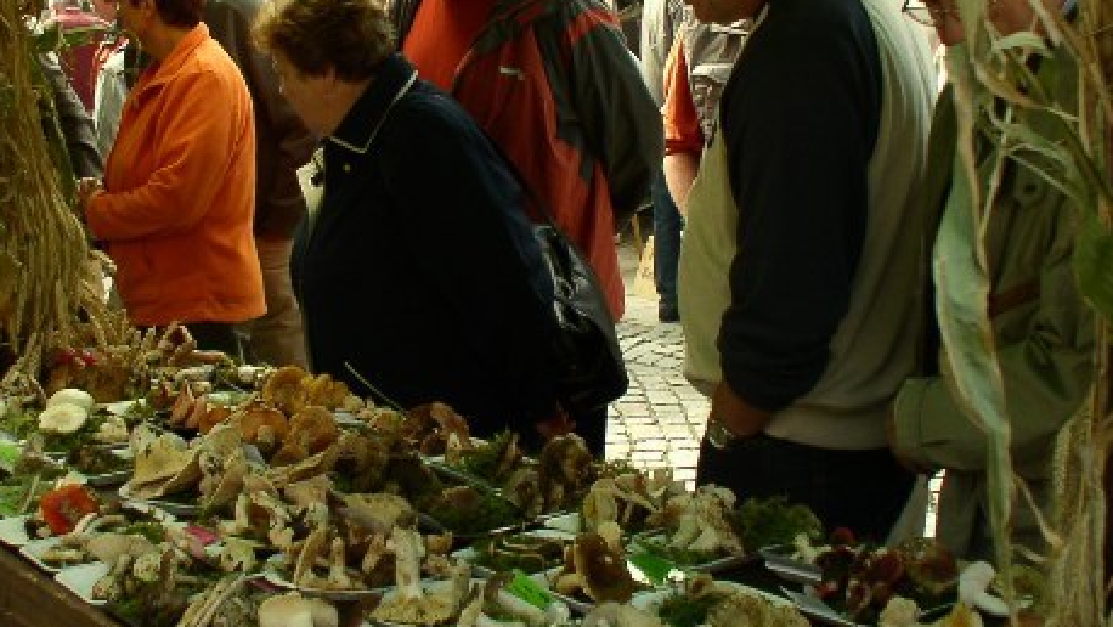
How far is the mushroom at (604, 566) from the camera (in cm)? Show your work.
Edges: (584, 530), (615, 602)
True size ≈ 9.0 cm
Apparent size = √((615 - 584)² + (602 - 530)²) = 78 px
Focal length ≈ 1740 px
Distance = focal length · true size / apparent size = 1740 · 9.0 / 78 = 200.8 cm
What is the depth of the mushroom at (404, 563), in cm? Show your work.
Edges: (401, 528), (414, 598)
True size ≈ 8.6 cm
Apparent size = √((414 - 401)² + (598 - 528)²) = 71 px
Distance = focal length · true size / apparent size = 1740 · 8.6 / 71 = 210.8 cm
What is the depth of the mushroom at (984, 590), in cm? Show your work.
Edges: (983, 561), (983, 613)
True size ≈ 5.4 cm
Apparent size = 613 - 561 = 52 px
Distance = focal length · true size / apparent size = 1740 · 5.4 / 52 = 180.7 cm
